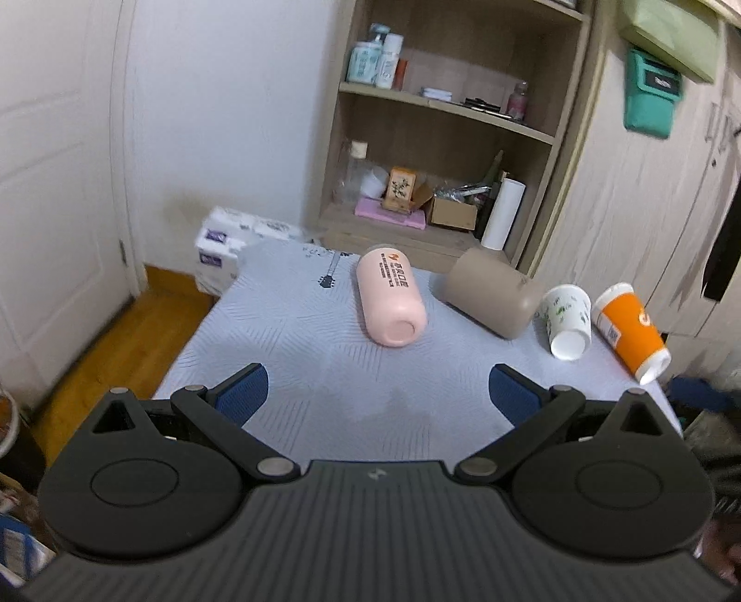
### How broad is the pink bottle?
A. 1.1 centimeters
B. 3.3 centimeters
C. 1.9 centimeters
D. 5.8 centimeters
D

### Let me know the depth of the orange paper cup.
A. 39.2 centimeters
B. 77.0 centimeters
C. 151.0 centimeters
A

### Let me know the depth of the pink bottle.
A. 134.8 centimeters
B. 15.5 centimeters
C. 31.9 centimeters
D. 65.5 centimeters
C

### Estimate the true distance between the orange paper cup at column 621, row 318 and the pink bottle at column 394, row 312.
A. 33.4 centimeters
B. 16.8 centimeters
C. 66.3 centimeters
A

